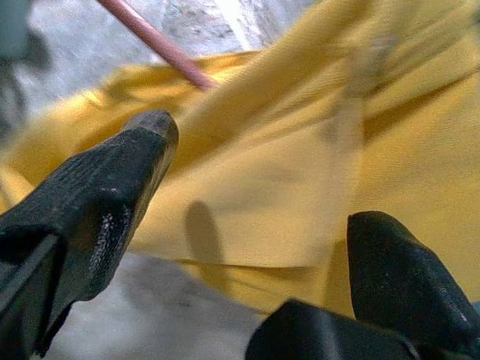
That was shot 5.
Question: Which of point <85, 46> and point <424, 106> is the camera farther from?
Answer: Point <85, 46>

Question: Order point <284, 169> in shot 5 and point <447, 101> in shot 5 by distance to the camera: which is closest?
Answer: Point <447, 101> in shot 5

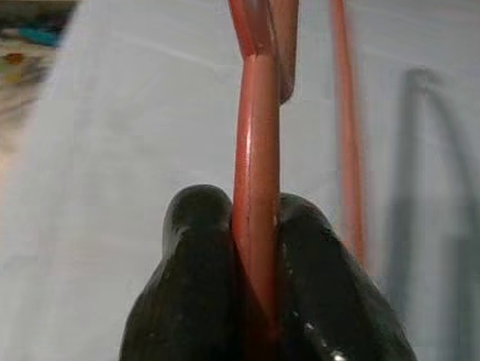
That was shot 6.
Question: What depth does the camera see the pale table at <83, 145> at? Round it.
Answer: 25 centimetres

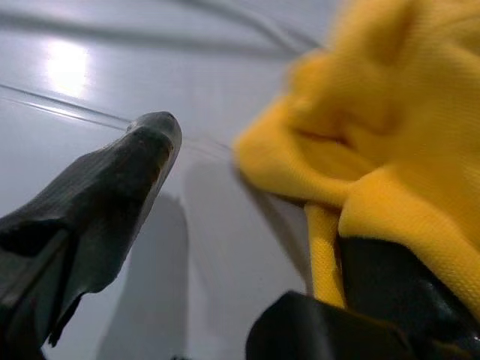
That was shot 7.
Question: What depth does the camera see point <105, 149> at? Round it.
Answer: 7 centimetres

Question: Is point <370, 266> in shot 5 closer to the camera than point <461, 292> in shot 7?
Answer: No

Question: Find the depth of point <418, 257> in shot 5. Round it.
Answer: 8 centimetres

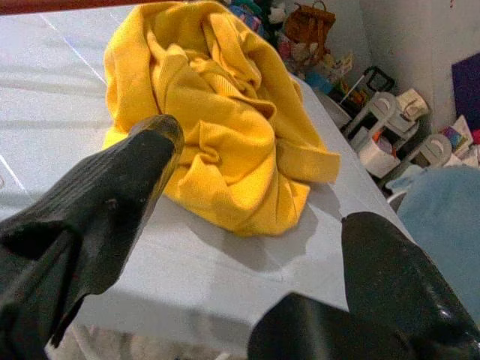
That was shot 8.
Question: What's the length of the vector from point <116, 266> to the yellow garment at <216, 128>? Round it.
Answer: 12 centimetres

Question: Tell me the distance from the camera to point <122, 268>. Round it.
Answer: 7 centimetres

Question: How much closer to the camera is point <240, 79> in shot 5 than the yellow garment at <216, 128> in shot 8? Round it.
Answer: 7 centimetres

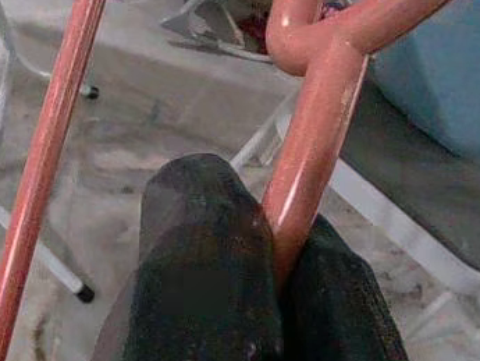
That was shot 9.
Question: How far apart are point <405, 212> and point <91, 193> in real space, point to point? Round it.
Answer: 59 centimetres

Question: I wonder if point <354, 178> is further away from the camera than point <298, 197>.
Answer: Yes

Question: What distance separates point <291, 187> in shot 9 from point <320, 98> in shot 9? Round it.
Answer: 1 centimetre

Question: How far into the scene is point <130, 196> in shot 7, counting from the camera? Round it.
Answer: 6 centimetres

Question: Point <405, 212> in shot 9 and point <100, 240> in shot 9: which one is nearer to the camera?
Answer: Point <405, 212> in shot 9

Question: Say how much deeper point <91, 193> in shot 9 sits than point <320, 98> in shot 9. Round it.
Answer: 98 centimetres

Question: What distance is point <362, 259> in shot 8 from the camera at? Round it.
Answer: 9 centimetres

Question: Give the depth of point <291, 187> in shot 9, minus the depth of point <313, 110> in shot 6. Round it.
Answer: -23 centimetres

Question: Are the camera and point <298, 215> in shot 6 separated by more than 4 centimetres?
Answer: Yes

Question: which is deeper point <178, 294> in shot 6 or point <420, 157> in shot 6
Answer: Point <420, 157> in shot 6

